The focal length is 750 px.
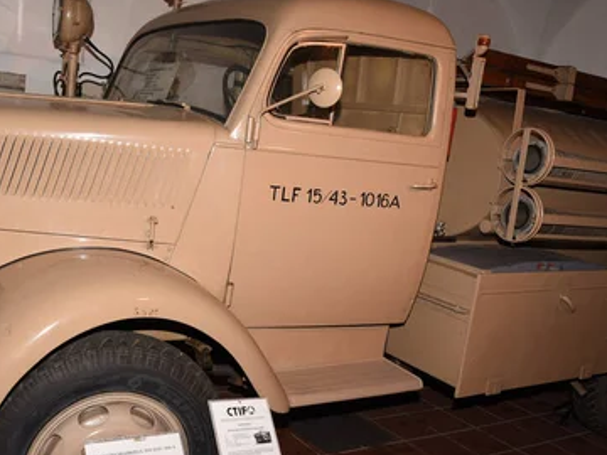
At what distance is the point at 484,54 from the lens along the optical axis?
3574 millimetres

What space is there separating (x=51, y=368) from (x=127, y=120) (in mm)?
941

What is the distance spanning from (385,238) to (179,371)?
1.17 metres

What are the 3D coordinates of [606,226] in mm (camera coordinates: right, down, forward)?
(1606, -2, 4141)

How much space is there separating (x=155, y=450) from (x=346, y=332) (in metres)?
1.48

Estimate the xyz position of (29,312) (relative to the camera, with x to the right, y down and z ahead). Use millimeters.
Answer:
(-875, 272, 2320)

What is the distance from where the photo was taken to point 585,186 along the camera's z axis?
3.98 metres

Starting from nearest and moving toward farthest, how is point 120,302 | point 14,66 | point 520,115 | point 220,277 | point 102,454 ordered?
point 102,454, point 120,302, point 220,277, point 520,115, point 14,66

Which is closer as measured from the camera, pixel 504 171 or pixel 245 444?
pixel 245 444

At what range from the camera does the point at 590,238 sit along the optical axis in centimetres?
410

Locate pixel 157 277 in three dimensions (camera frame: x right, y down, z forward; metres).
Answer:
(-0.51, 0.17, 2.59)

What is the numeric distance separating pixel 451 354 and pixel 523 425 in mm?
1593

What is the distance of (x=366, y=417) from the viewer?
179 inches

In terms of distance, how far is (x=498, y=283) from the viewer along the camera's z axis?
3594mm

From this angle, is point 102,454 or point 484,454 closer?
point 102,454

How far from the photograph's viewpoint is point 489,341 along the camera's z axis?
12.0 ft

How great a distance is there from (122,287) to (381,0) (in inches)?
67.2

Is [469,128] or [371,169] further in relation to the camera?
[469,128]

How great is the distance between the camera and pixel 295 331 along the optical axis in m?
3.32

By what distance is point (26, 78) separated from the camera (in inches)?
209

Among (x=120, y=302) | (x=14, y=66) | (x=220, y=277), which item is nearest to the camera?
(x=120, y=302)

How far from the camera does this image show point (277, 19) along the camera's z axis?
3018mm

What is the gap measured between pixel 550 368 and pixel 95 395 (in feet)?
8.32
